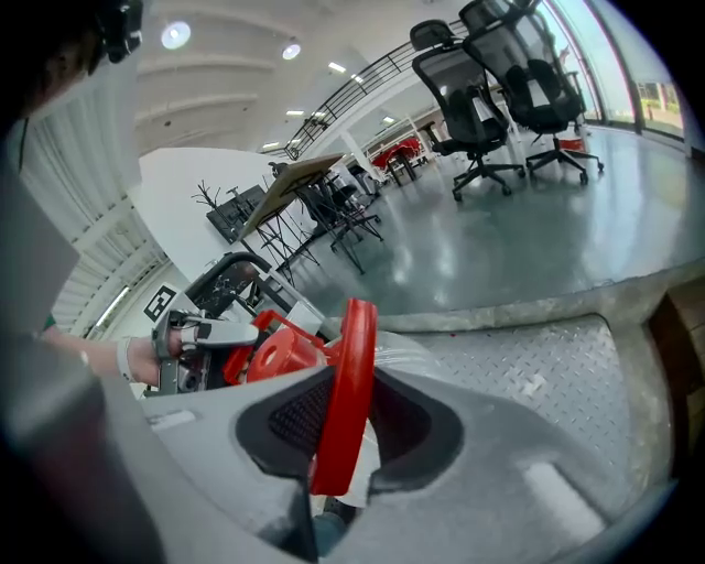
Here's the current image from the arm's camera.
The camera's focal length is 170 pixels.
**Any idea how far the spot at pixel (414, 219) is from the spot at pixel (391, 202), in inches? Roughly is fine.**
~48 in

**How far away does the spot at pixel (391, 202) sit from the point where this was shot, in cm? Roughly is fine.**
~231 cm

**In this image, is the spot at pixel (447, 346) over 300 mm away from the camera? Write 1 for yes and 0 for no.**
1

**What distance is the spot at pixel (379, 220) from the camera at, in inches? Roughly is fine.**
~72 in

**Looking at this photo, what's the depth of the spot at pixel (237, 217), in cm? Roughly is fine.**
~245 cm

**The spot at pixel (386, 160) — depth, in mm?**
~2593 mm

